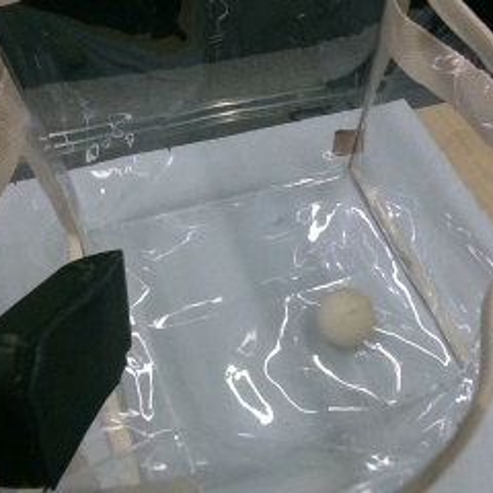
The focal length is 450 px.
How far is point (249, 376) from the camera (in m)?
0.303
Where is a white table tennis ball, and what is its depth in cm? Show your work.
Location: (348, 319)
Endpoints: (346, 288), (346, 346)
Size in pixels = 346 - 288 = 58 px
Real size: about 4.2 cm
Distance from the camera = focal length * real size / size in pixels = 450 * 4.2 / 58 = 32.6 cm
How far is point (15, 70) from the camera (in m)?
0.200
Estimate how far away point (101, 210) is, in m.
0.359
